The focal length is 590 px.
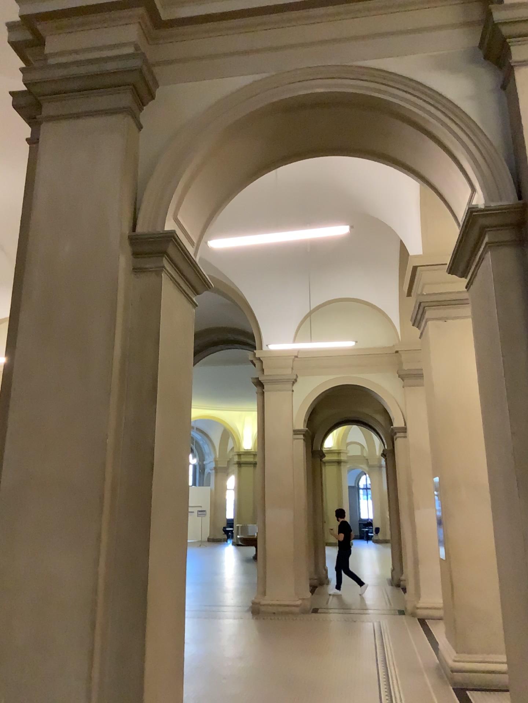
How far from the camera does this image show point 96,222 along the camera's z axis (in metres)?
3.19

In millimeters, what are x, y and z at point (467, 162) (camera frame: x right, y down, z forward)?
(1091, -972, 3121)

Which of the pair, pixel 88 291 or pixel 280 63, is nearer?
pixel 88 291

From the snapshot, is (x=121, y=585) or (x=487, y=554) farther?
(x=487, y=554)

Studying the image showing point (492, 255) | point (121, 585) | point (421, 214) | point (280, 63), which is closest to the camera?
point (121, 585)

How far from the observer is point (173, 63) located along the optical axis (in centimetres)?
362

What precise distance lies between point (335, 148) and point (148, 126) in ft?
4.03

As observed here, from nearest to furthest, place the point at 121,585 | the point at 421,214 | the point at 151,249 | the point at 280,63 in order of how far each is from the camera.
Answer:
the point at 121,585, the point at 151,249, the point at 280,63, the point at 421,214

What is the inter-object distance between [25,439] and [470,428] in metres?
2.50

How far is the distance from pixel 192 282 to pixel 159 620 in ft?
6.27

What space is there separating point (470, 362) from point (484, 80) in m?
1.61

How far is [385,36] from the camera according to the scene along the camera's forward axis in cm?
344

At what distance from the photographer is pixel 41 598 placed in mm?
2695

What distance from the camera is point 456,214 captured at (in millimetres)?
3576

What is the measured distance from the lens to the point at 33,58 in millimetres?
3508

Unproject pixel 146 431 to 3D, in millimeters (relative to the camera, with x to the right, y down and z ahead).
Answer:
(-603, 449, 3010)

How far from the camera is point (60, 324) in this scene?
3.08 metres

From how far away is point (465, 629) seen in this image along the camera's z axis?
3.38m

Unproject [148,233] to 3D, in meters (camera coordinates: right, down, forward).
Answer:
(-0.64, -0.62, 3.28)

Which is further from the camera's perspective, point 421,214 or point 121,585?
point 421,214

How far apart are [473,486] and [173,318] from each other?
1.99 metres

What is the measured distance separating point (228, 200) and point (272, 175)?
0.39 m

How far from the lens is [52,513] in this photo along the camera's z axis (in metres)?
2.80
